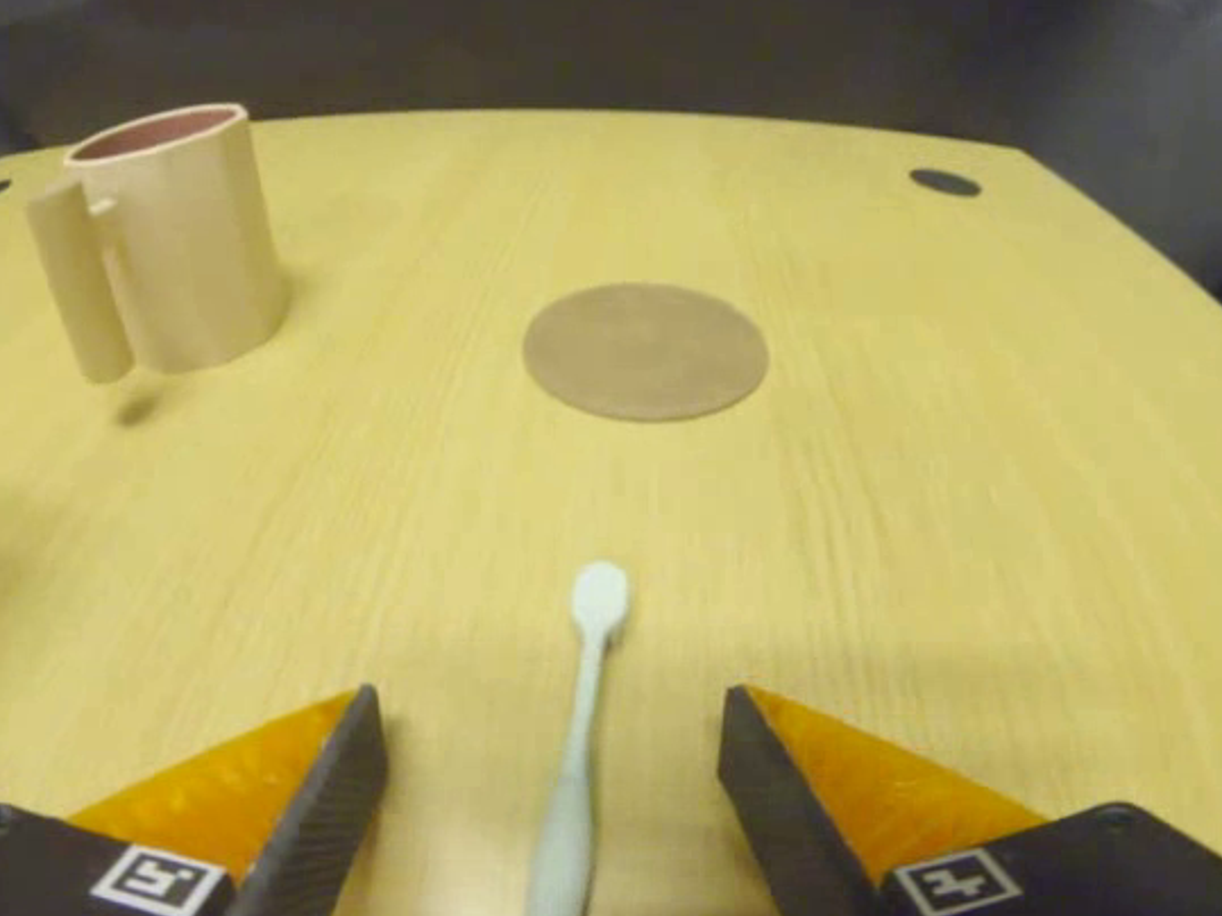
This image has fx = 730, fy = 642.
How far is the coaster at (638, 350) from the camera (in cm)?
27.0
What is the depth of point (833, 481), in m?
0.206
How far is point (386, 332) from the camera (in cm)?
28.1
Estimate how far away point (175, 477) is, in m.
0.212
